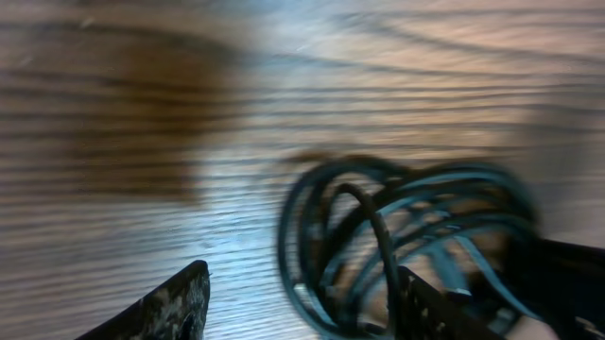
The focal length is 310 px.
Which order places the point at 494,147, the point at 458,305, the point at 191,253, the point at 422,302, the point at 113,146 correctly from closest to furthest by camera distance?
the point at 422,302 → the point at 113,146 → the point at 191,253 → the point at 494,147 → the point at 458,305

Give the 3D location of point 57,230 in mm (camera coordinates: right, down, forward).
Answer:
(-83, 20, 102)

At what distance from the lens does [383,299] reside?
0.157 meters

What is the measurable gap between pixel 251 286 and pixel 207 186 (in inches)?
2.00

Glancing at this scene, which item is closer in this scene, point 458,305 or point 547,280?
point 547,280

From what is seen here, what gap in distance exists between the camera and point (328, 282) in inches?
5.59

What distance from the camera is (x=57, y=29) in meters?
0.083

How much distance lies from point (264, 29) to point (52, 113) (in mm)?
68

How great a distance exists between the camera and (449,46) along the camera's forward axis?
117mm

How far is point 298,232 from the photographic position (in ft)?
0.424

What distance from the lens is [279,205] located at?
0.122 metres

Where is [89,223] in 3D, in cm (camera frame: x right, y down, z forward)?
(-7.3, 1.8, 10.4)

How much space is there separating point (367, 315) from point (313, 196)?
0.077 meters

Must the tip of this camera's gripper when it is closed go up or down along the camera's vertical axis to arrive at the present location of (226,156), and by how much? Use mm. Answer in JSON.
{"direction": "up", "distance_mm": 39}

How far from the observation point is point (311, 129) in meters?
0.114

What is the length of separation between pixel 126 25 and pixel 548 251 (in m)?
0.207

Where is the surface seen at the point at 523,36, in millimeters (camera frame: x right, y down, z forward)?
(90, -55, 125)

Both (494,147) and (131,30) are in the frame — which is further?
(494,147)

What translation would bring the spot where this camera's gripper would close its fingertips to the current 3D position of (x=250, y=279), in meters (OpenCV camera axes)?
(-0.022, 0.013, 0.036)

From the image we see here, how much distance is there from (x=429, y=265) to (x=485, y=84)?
92mm

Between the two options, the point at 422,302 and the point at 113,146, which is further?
the point at 113,146

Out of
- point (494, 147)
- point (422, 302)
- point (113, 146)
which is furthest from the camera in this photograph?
point (494, 147)

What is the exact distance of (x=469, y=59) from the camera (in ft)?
0.399

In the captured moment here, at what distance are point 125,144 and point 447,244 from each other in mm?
150

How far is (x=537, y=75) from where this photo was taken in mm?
134

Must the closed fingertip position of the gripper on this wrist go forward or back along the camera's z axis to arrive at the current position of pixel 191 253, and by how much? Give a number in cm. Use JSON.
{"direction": "forward", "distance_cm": 2.4}

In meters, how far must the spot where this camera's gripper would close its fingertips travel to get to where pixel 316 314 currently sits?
0.061
